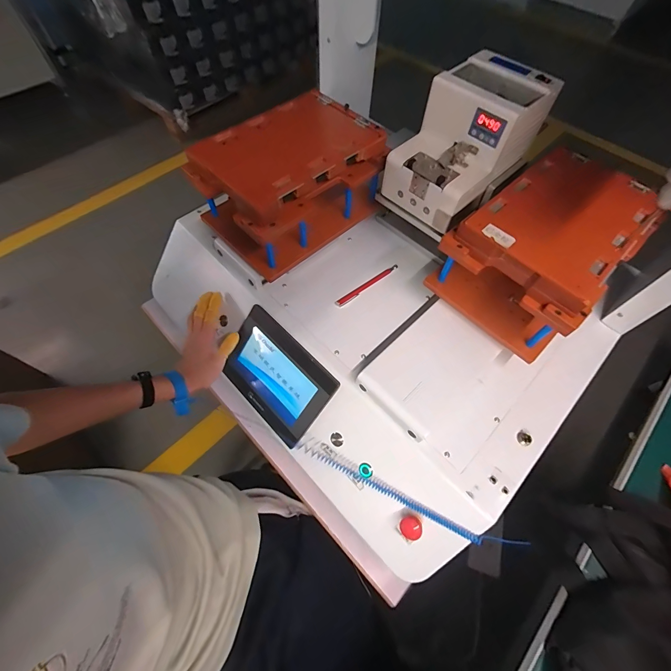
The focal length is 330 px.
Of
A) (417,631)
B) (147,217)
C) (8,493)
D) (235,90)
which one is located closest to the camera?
(8,493)

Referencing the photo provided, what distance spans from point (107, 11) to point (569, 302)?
88.80 inches

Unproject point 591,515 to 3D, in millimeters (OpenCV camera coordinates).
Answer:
(306, 215, 394)

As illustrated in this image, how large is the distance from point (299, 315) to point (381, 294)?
14.4 cm

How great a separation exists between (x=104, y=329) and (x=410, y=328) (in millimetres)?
2039

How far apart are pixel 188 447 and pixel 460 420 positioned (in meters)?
0.972

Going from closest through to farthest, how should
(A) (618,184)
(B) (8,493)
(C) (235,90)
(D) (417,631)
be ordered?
(B) (8,493) < (A) (618,184) < (D) (417,631) < (C) (235,90)

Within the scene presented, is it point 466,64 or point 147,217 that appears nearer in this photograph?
point 466,64

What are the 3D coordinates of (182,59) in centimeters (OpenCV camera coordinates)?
(-78.3, -141.2, 168.7)

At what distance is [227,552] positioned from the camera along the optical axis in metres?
0.452

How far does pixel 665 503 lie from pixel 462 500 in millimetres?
228

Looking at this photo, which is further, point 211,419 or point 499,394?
point 211,419

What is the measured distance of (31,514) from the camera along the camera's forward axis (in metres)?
0.201

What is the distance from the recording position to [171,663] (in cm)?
38.0

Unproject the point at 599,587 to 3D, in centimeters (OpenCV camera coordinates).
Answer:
(28.0, 26.8, 35.1)

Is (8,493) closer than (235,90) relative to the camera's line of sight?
Yes

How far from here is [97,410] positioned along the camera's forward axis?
434mm

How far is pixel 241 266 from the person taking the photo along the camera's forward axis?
56.0 centimetres

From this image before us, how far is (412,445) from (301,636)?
32.3 centimetres

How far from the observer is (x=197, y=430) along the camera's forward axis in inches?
44.47

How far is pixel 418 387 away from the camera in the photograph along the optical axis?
457 mm

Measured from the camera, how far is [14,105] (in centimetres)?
189.6

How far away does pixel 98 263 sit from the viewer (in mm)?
1717
